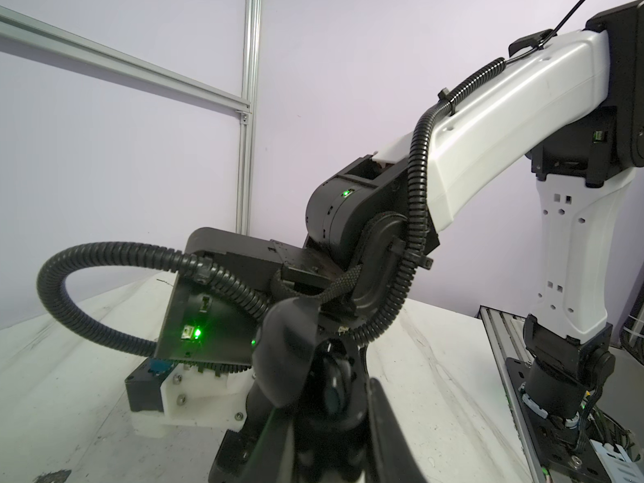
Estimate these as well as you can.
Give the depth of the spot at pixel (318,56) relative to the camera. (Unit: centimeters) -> 71.9
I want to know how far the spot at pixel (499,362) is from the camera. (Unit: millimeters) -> 496
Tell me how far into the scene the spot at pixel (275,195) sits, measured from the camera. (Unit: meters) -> 0.859
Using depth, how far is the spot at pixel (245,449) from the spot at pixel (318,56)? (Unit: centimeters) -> 78.9
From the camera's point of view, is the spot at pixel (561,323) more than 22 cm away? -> Yes.
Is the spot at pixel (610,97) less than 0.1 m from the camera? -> No.
